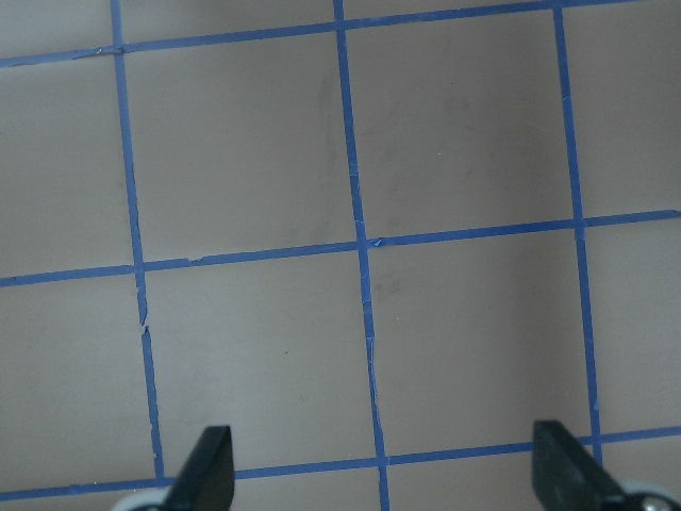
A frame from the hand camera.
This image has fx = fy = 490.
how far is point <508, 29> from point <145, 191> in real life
Approximately 0.428 m.
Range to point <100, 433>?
Approximately 0.540 m.
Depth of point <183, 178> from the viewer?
Approximately 0.534 m.
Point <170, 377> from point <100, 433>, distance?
Approximately 0.100 m.
